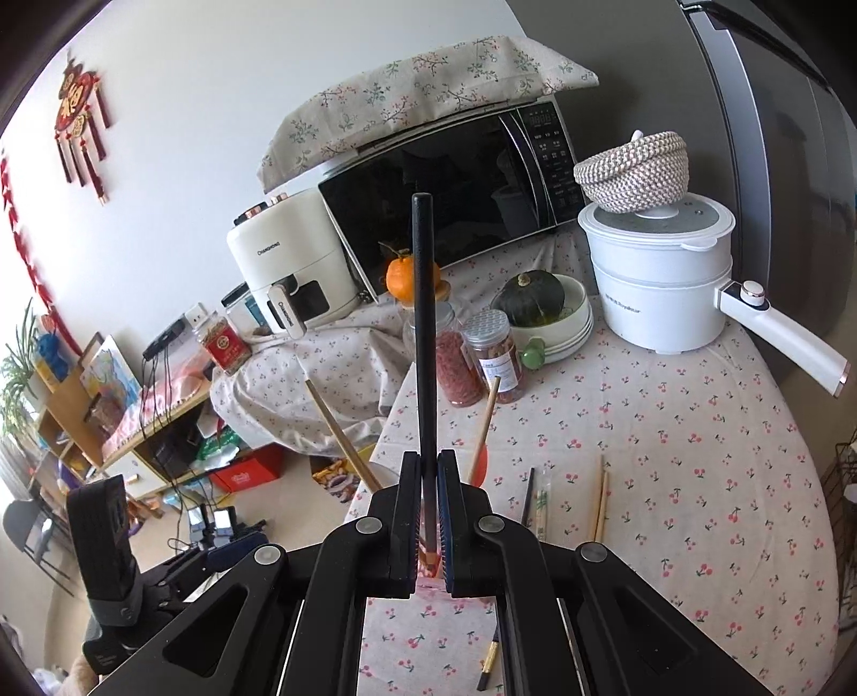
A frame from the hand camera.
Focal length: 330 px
Which sits closer to the camera, the dark squash seen at (531,298) or the white Royalstar cooker seen at (662,262), in this frame?
=> The white Royalstar cooker
How wide do my fingers need to spread to hold the jar seen at (486,332)? [metres] No need to be exact.
=> Around 0.05 m
Give an estimate of the distance between the jar seen at (486,332) and the dark squash seen at (531,298). [metres] No need to be exact.
=> Around 0.11 m
